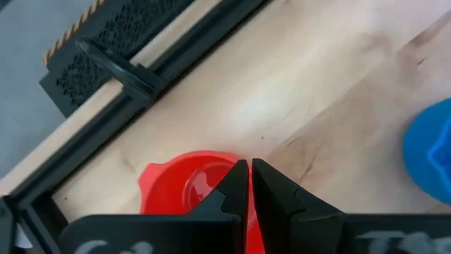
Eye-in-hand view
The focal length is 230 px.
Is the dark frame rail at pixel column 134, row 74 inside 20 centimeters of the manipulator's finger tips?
yes

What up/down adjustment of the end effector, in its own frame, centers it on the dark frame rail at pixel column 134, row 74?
up: 3.6 centimeters

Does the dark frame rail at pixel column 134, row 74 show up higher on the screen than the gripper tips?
yes

